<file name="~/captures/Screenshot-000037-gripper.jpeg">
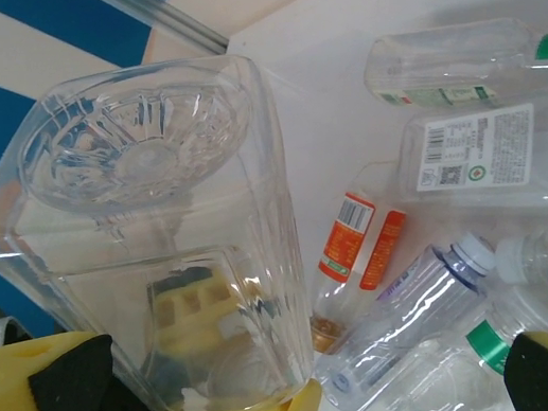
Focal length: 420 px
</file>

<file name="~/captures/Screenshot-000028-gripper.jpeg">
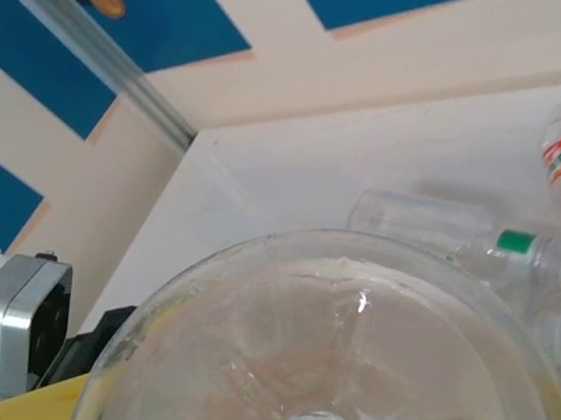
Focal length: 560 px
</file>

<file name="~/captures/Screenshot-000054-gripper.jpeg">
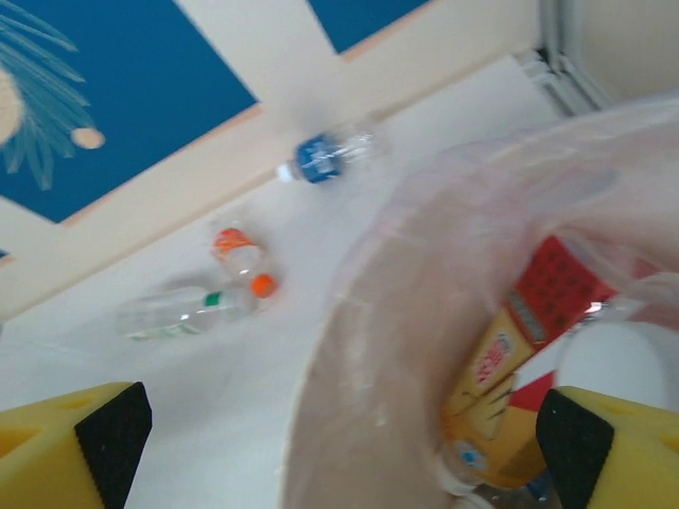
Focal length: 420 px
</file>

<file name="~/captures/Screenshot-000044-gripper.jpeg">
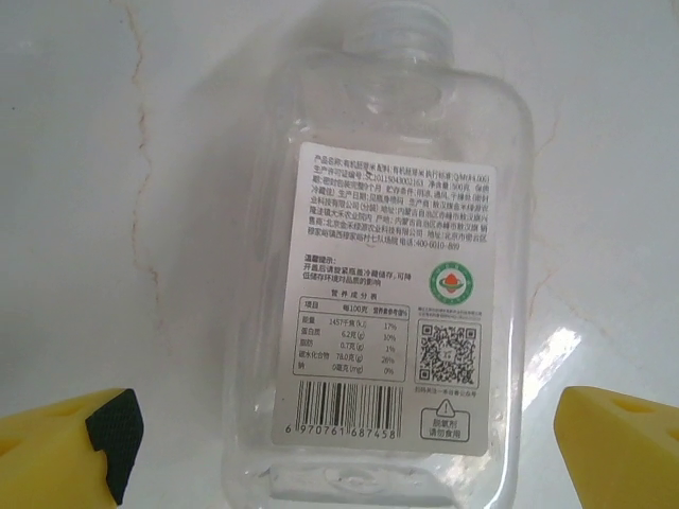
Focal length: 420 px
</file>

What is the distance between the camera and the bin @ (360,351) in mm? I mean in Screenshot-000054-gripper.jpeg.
approx. 187 millimeters
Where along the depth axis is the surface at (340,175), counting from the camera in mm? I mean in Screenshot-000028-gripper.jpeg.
approx. 698 millimeters
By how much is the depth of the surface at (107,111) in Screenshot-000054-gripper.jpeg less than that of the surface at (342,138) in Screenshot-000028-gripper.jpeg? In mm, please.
190 millimeters
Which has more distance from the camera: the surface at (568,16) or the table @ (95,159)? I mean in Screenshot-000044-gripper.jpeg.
the surface at (568,16)
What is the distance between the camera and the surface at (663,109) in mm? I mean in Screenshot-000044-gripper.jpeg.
approx. 193 millimeters
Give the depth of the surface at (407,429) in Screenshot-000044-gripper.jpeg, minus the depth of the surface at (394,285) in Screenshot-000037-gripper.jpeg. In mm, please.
-206 millimeters
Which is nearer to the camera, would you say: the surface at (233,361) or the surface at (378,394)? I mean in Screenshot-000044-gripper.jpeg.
the surface at (378,394)
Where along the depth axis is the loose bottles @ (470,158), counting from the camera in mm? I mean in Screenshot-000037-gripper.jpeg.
approx. 300 millimeters
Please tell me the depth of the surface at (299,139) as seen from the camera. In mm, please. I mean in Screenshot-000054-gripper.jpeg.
approx. 646 millimeters
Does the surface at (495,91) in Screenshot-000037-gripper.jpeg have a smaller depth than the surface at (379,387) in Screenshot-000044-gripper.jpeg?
no
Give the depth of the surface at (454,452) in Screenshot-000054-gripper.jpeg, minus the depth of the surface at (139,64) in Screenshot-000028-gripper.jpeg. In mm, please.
-658 millimeters
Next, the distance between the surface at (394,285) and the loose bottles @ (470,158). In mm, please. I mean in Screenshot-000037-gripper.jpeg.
approx. 112 millimeters
